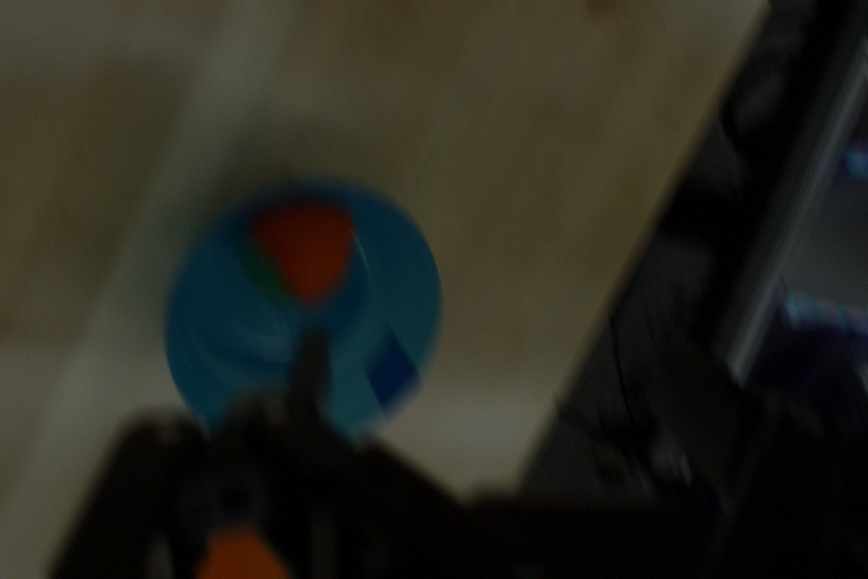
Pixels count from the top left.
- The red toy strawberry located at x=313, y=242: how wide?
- 42 millimetres.
